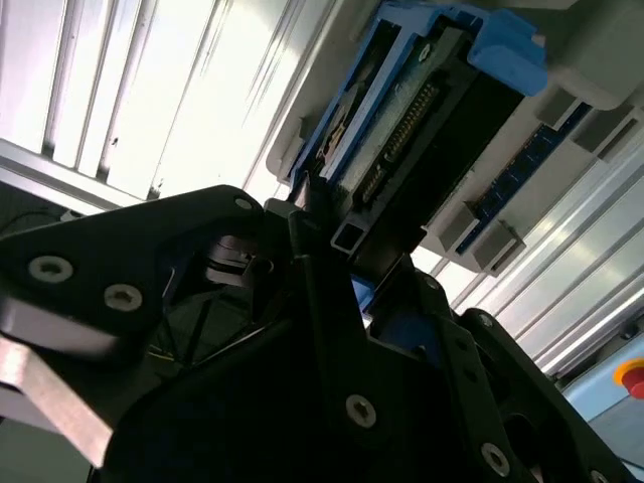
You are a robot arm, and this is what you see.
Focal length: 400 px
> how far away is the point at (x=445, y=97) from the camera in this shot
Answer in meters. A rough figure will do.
about 0.10 m
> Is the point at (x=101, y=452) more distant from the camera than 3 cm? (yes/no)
yes
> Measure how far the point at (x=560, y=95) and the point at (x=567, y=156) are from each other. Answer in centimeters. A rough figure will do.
about 5 cm
